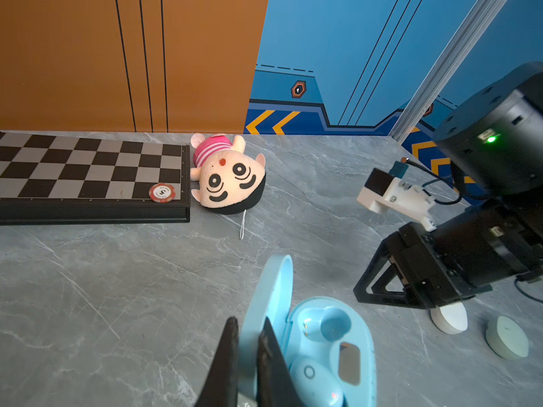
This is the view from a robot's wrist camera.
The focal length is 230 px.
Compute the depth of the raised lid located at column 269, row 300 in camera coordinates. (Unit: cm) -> 9.4 centimeters
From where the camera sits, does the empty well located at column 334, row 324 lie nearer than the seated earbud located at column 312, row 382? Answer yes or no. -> no
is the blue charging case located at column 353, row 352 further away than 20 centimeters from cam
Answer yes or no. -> no
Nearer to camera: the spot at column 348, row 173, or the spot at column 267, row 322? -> the spot at column 267, row 322
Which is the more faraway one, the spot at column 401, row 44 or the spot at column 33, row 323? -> the spot at column 401, row 44
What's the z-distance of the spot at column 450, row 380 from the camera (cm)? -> 33.5 centimeters
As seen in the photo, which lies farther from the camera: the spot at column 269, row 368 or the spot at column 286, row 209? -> the spot at column 286, row 209
